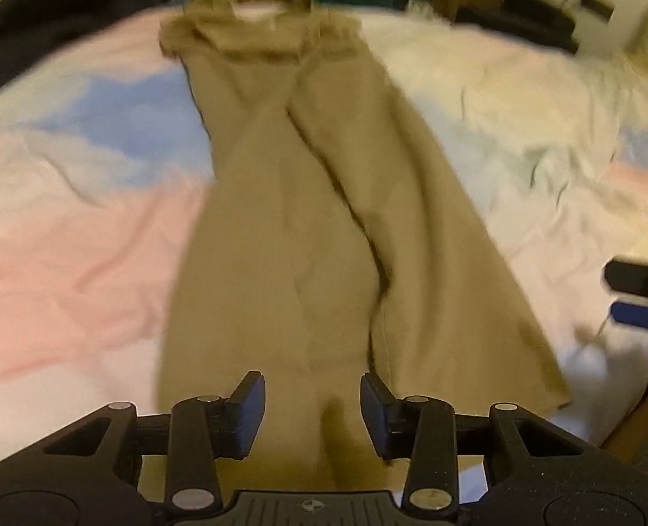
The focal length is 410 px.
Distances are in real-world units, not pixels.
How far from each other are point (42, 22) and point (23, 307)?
0.426m

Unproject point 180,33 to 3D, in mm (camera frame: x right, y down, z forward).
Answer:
(-180, -298, 435)

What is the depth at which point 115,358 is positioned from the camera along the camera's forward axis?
0.652 feet

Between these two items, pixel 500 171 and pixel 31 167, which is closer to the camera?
pixel 31 167

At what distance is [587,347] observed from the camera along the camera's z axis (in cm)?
26.7

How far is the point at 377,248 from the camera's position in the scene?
0.926 ft

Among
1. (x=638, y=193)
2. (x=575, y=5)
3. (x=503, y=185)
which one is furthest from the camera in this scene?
(x=575, y=5)

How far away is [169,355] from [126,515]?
168mm

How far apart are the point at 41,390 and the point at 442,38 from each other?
77.4 cm

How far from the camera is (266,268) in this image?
256 millimetres

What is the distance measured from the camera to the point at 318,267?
0.868 feet

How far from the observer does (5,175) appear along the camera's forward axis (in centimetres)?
27.4

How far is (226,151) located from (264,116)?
0.057 m

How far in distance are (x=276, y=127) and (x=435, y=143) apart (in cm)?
15.2

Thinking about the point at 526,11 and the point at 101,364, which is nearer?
the point at 101,364

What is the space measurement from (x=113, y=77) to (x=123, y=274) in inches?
11.72

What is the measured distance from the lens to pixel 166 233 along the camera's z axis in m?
0.267

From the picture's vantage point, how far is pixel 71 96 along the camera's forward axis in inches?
14.02

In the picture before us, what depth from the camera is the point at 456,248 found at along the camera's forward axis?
291mm

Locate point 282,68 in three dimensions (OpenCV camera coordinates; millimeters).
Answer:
(-43, -209, 397)

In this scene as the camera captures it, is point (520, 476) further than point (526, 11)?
No

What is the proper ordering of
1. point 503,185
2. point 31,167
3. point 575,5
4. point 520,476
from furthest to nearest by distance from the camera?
point 575,5
point 503,185
point 31,167
point 520,476

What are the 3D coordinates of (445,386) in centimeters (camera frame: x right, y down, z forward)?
(7.3, 7.4, 22.7)
